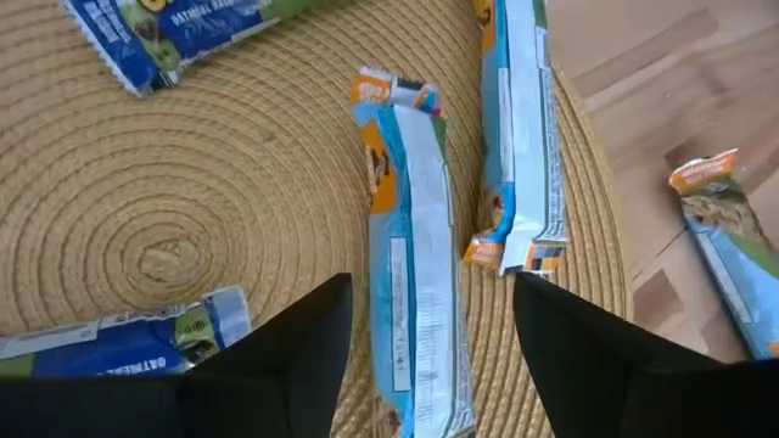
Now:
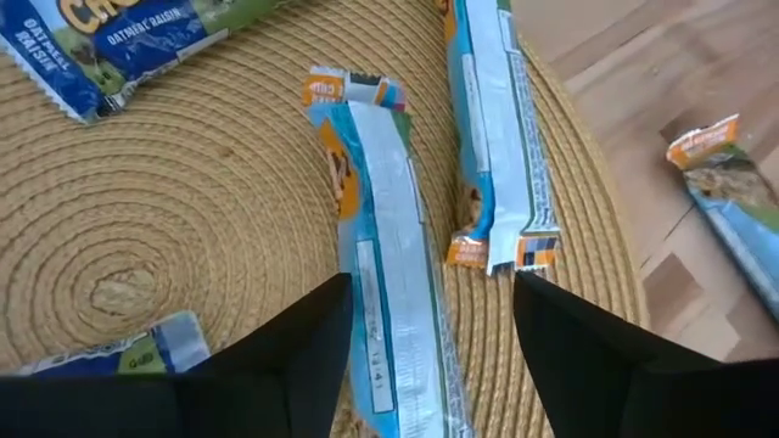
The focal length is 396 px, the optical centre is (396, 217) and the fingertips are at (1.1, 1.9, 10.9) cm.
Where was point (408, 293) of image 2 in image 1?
[433, 287]
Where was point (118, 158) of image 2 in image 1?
[168, 133]
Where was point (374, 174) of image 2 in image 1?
[413, 177]
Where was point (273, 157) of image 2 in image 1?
[312, 146]
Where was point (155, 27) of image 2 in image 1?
[215, 10]
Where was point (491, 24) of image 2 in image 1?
[528, 41]
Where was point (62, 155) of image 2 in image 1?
[116, 124]
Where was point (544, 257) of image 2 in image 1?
[550, 264]
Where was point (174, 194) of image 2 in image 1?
[218, 172]
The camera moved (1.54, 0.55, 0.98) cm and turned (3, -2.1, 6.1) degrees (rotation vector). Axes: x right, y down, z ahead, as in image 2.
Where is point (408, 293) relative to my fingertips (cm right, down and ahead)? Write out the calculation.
Same point in image 1: (433, 287)
Lens distortion: small
With the camera's turn undone = (433, 287) rotated by (-3, 2.1, -6.1) degrees = (457, 304)
Parallax in x = 457 - 408 = 49 px
Pixels from centre = 457 - 396 = 61 px
Depth = (focal length * move right - pixels from centre * move ahead) / parallax = (396 * 1.54 - 61 * 0.98) / 49 = (609.84 - 59.78) / 49 = 550.06 / 49 = 11.2 cm
Right of the camera = (x - centre x) * depth / focal length = (408 - 396) * 11.2 / 396 = 0.3 cm
Down from the camera = (y - centre y) * depth / focal length = (293 - 217) * 11.2 / 396 = 2.1 cm
From the fingertips = (right, down, depth) - fingertips = (0.3, 2.1, 11.2) - (1.1, 1.9, 10.9) = (-0.8, 0.2, 0.3) cm
Would closing now pinch that exact spot? yes
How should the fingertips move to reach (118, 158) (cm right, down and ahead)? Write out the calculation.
Same point in image 1: (168, 133)
Lens distortion: small
With the camera's turn undone = (168, 133) rotated by (-3, 2.1, -6.1) degrees = (182, 179)
Parallax in x = 182 - 118 = 64 px
Pixels from centre = 182 - 396 = -214 px
Depth = (focal length * move right - pixels from centre * move ahead) / parallax = (396 * 1.54 - (-214) * 0.98) / 64 = (609.84 - (-209.72)) / 64 = 819.56 / 64 = 12.8 cm
Right of the camera = (x - centre x) * depth / focal length = (118 - 396) * 12.8 / 396 = -9.0 cm
Down from the camera = (y - centre y) * depth / focal length = (158 - 217) * 12.8 / 396 = -1.9 cm
From the fingertips = (right, down, depth) - fingertips = (-9.0, -1.9, 12.8) - (1.1, 1.9, 10.9) = (-10.1, -3.8, 1.9) cm
Would closing now pinch that exact spot? no
